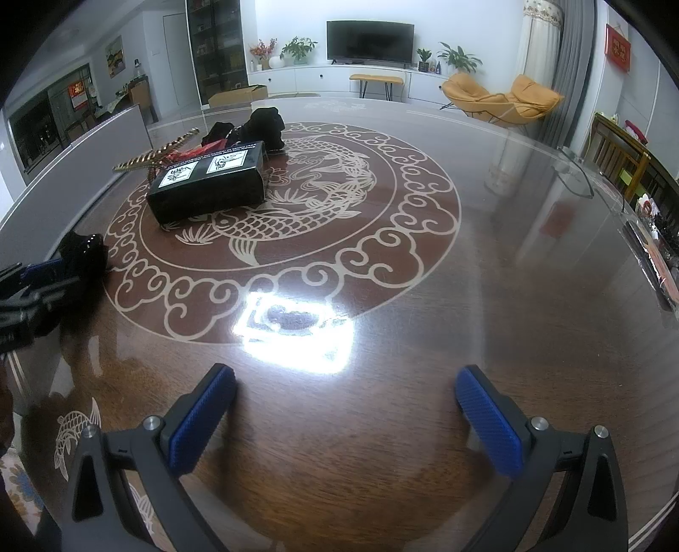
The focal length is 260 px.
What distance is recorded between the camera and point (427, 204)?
0.667ft

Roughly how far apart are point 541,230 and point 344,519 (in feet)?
0.86

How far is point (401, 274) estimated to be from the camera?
159 mm

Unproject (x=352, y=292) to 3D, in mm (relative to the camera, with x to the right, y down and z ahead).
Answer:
(3, 0, 152)

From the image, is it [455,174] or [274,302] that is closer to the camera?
[274,302]

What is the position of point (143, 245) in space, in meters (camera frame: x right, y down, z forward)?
(-0.180, -0.041, 0.181)

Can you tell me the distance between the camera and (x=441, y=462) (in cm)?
9.6

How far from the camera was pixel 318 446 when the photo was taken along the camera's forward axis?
10.3cm

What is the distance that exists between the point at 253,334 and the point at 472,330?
0.396 feet

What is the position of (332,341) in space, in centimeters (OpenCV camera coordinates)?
(-0.7, 2.5, 13.4)

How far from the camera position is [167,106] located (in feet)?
7.75

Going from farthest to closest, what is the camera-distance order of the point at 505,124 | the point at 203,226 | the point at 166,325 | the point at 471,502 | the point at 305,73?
the point at 305,73 → the point at 505,124 → the point at 203,226 → the point at 166,325 → the point at 471,502

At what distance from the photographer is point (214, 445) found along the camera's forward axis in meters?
0.10

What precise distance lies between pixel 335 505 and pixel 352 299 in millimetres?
108

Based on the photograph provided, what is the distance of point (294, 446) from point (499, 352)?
117 millimetres

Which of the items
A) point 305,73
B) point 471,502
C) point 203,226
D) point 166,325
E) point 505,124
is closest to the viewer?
point 471,502

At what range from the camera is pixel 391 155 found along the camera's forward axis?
259 mm

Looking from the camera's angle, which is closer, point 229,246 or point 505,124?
point 229,246

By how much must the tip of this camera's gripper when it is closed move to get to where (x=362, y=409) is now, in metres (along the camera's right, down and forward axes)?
(0.006, 0.017, -0.016)

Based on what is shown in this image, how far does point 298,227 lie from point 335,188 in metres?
0.06

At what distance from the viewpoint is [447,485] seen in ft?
0.29

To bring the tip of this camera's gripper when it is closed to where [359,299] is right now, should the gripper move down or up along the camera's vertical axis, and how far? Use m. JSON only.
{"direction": "up", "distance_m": 0.032}

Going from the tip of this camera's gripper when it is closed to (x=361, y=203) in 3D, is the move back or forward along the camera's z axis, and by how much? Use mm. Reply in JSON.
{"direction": "forward", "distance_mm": 74}

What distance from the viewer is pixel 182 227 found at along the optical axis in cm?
19.2

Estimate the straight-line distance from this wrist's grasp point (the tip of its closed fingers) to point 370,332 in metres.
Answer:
0.02

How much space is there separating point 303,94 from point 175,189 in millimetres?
2629

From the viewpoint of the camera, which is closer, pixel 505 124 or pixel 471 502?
pixel 471 502
